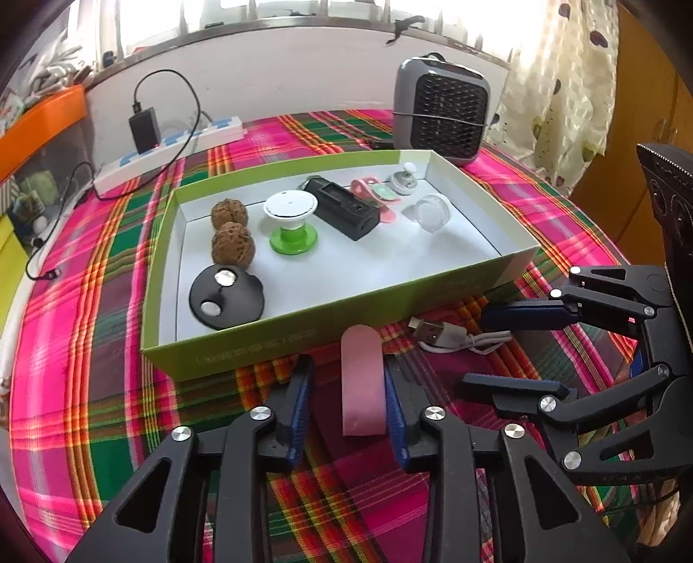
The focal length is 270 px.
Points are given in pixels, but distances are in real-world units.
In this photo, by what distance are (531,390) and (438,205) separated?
0.465 feet

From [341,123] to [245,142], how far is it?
0.164 m

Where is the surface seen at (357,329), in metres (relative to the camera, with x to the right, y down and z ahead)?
(0.005, 0.016, 0.123)

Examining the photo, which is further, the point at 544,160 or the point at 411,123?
the point at 544,160

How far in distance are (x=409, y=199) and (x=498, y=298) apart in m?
0.117

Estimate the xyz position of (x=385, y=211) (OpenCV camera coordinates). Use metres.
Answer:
(0.031, -0.066, 0.205)

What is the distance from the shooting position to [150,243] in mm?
179

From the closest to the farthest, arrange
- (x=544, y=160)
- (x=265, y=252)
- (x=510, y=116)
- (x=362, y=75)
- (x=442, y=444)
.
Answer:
(x=442, y=444) → (x=265, y=252) → (x=362, y=75) → (x=510, y=116) → (x=544, y=160)

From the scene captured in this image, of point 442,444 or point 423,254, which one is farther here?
point 423,254

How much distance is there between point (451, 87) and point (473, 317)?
0.796ft

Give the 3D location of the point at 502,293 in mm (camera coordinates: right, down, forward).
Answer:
(110, -1, 166)

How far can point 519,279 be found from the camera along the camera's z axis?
176 mm

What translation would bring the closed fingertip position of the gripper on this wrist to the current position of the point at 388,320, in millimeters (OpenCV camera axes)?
(23, -21, 9)

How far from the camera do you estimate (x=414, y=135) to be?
24.9cm

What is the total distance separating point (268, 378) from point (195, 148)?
1.169 ft

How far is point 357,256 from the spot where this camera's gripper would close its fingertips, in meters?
0.076

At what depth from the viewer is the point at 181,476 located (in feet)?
0.155

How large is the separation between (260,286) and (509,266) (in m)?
0.153

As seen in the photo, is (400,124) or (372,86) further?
(372,86)

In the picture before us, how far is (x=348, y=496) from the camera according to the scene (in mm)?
91

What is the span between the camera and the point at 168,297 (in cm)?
13.2

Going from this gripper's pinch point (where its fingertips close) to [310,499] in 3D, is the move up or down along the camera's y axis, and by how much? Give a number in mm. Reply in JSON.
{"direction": "down", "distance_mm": 53}

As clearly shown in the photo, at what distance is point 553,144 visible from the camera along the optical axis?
52.2 centimetres

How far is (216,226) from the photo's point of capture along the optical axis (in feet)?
0.559

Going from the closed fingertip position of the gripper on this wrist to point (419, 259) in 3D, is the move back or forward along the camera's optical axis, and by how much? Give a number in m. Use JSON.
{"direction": "forward", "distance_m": 0.048}

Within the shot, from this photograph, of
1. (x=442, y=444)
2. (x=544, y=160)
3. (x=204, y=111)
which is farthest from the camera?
(x=544, y=160)

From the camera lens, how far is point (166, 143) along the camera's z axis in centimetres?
28.3
